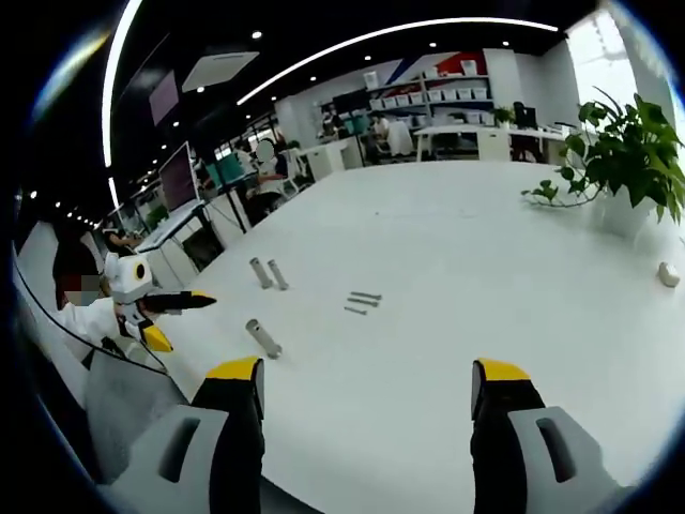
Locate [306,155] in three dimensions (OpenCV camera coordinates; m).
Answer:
(-0.818, -1.762, 3.390)

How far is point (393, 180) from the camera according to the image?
2.726 ft

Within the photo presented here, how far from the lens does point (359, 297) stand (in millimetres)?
353

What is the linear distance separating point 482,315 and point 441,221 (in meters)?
0.28

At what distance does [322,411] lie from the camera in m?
0.21

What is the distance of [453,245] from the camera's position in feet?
1.31

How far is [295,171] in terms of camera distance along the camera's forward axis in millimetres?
3342

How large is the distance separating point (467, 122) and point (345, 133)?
2.61 meters

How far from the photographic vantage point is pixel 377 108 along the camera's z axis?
178.67 inches

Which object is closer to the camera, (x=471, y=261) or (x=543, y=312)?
(x=543, y=312)

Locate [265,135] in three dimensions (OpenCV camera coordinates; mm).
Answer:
(-2367, -3341, 4959)

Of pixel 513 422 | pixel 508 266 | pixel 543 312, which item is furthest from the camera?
pixel 508 266

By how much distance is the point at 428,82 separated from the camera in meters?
3.67

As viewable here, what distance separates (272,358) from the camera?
28.8 centimetres

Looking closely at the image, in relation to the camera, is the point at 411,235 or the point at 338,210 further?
the point at 338,210

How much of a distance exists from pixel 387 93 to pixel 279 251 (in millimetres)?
5456

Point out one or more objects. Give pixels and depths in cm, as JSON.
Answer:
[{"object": "shelf boxes", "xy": [451, 94], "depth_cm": 355.7}]

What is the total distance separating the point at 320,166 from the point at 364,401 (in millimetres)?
3644
